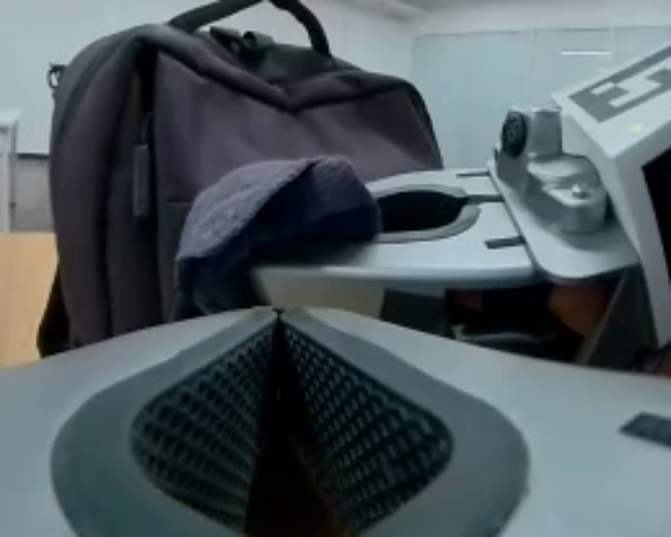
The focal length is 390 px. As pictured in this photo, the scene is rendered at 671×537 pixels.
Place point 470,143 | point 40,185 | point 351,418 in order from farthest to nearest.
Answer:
point 470,143 → point 40,185 → point 351,418

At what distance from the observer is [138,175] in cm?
15.6

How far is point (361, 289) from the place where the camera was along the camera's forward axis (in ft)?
0.434

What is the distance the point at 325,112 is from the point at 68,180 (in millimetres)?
195

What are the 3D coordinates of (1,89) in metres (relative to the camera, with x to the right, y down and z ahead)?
(-3.554, -1.619, 2.952)

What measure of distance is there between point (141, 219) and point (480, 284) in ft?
0.440

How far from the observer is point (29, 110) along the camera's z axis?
321.7 cm

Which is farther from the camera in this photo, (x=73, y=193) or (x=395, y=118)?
(x=395, y=118)

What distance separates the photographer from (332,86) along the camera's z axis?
0.293m

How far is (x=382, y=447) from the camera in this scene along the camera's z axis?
0.310 ft

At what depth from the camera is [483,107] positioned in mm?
5303

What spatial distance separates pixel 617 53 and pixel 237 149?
5.610m

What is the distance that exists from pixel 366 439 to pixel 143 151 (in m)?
0.143

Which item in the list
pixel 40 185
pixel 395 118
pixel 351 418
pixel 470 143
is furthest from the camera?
pixel 470 143

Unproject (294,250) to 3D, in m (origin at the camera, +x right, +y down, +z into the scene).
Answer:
(-0.015, -0.006, 0.143)

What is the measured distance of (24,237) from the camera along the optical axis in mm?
690

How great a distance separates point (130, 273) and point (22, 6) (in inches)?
189.60

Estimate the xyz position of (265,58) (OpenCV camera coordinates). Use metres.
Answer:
(-0.057, -0.174, 0.293)

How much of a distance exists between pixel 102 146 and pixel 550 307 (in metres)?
0.188

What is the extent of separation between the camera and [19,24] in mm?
2749

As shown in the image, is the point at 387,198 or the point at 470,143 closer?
the point at 387,198

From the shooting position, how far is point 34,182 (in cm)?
293.3
